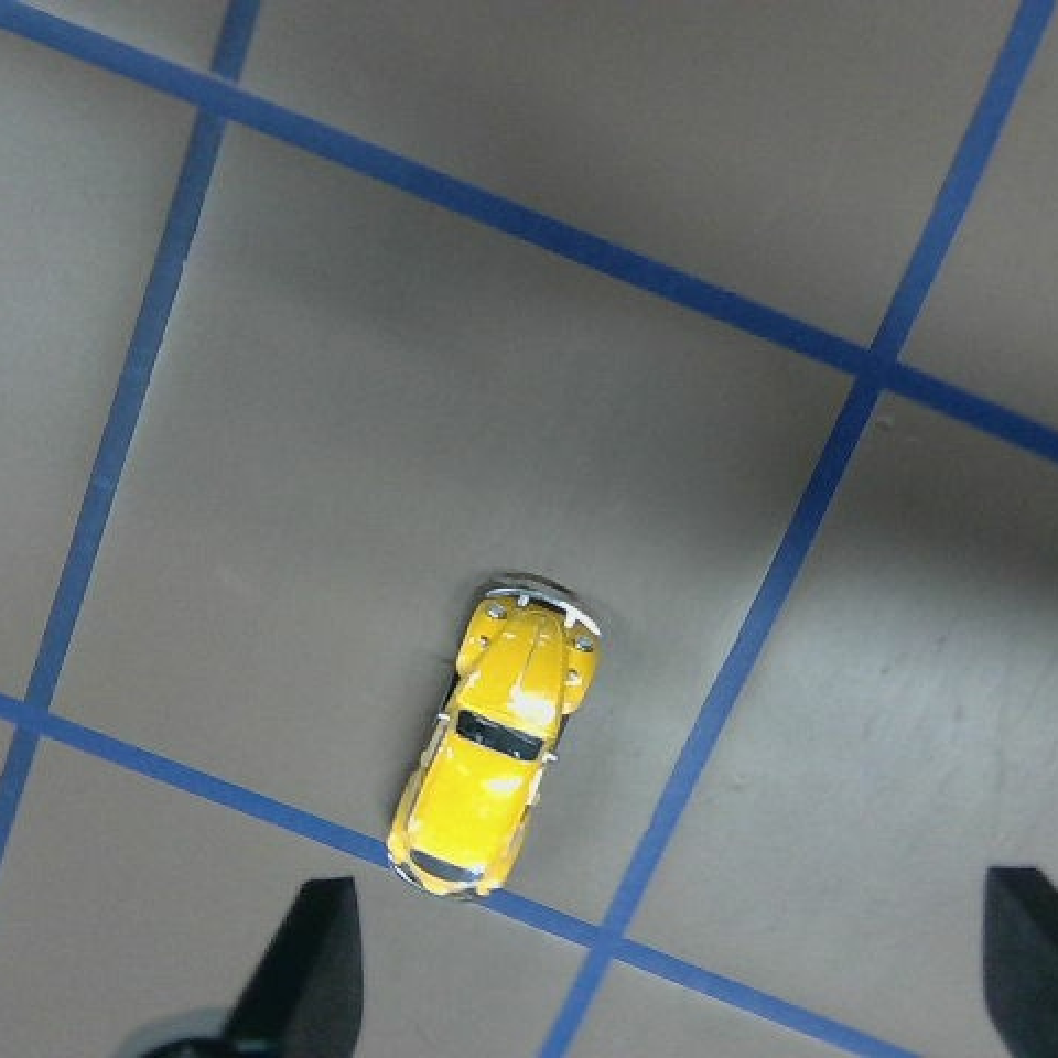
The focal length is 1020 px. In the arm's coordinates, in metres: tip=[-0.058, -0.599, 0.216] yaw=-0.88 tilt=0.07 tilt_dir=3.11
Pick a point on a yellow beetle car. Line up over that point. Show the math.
Yellow beetle car: at (530, 649)
Spot straight below the gripper: (648, 592)
Error right in the picture ≈ -0.041 m
Error up in the picture ≈ -0.014 m
Picture right, in the arm's axes = (cos(yaw), sin(yaw)) = (cos(-0.88), sin(-0.88)) = (0.637, -0.771)
Picture up, in the arm's axes = (-sin(yaw), cos(yaw)) = (0.771, 0.637)
Move = error right × picture right + error up × picture up = -0.041 × (0.637, -0.771) + (-0.014) × (0.771, 0.637) = (-0.037, 0.023) m
Goal = tip + move = (-0.058, -0.599) + (-0.037, 0.023) = (-0.095, -0.576) m
Distance to move = √((-0.037)² + 0.023²) = 0.044 m
Lined up already (within 0.02 m)? 0.044 ≥ 0.02, so no
